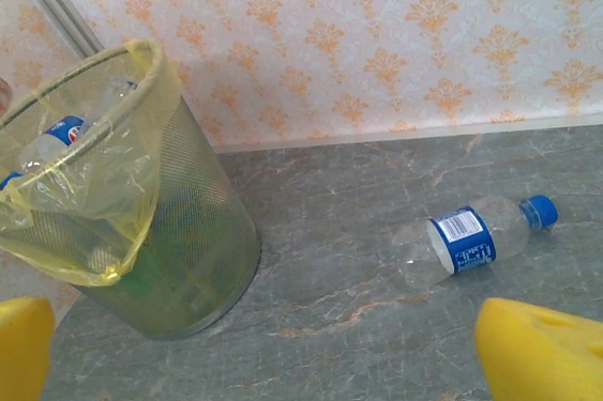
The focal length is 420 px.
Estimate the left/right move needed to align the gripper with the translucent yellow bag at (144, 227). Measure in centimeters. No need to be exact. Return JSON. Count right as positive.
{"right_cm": -11}
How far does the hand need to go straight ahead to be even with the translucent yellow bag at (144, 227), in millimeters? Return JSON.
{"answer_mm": 252}
